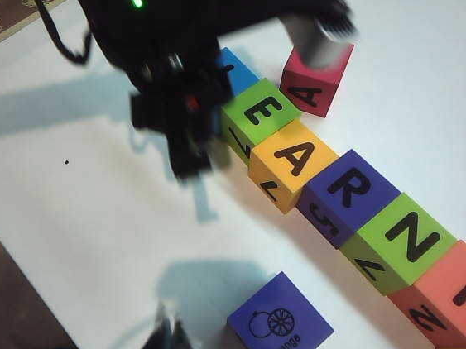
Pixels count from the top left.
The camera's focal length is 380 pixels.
Question: How far does the hand have to reach forward to get level with the blue block @ 242,77? A rough figure will do. Spell it out.
Answer: eleven inches

Question: In the direction the gripper is pointing, how far off is the red block @ 310,88? A rough figure will do. Spell it out.
Answer: eleven inches

Question: If the jaws kept going straight ahead, would they pass within 2 inches of the red block @ 310,88? True or false?
Answer: false

